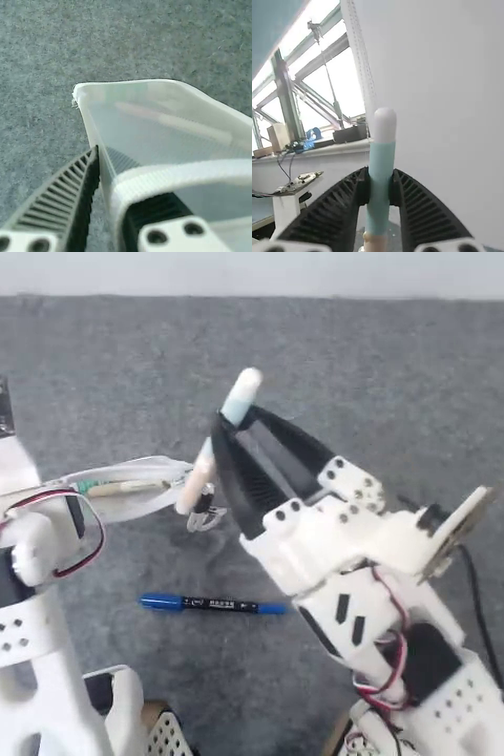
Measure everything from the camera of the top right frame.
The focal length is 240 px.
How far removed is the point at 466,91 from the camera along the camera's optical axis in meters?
0.456

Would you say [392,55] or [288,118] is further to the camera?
[288,118]

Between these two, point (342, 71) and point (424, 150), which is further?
point (342, 71)

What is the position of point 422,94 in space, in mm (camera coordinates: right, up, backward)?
(101, 72, -535)

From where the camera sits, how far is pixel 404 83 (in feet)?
1.861

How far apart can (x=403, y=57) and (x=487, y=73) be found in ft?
0.665

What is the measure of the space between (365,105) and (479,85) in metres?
0.339

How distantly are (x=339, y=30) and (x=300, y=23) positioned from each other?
0.855 ft

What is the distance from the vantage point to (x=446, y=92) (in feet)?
1.606

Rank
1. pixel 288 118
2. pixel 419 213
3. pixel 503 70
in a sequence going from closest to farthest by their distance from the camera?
pixel 419 213
pixel 503 70
pixel 288 118

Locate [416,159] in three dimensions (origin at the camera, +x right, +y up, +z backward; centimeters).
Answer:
(9.7, -8.4, -58.8)

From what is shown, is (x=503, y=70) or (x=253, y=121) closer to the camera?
(x=503, y=70)

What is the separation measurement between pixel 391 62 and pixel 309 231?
53.7 centimetres

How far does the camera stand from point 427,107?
533 mm

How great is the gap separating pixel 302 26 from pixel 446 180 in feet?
3.029

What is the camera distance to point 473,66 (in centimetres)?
43.6

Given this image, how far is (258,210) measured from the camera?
1251 mm

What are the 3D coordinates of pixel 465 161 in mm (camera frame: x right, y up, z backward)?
(184, -75, -490)

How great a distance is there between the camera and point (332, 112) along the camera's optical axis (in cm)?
109.5

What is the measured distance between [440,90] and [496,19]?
16.4cm

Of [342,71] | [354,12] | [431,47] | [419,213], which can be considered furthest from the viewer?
[342,71]

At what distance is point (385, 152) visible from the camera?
0.377 feet

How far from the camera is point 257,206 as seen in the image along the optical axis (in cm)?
133.6
